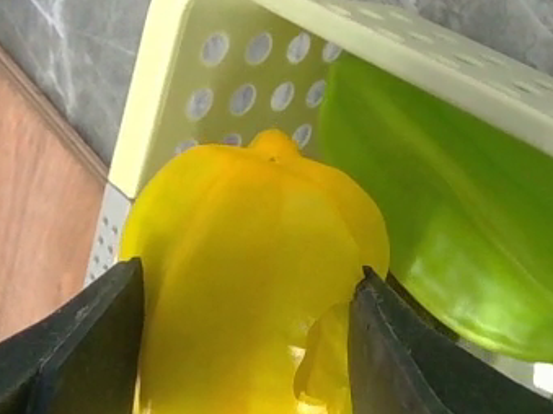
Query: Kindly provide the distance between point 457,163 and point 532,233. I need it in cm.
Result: It comes to 2.1 cm.
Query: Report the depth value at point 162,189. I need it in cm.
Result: It's about 14.3 cm away.
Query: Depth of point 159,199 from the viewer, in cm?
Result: 14.2 cm or so.
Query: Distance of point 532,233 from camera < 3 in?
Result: No
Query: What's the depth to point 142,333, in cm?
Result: The camera is 13.6 cm from point 142,333.
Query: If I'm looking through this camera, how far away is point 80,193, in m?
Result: Roughly 0.315 m from the viewpoint.
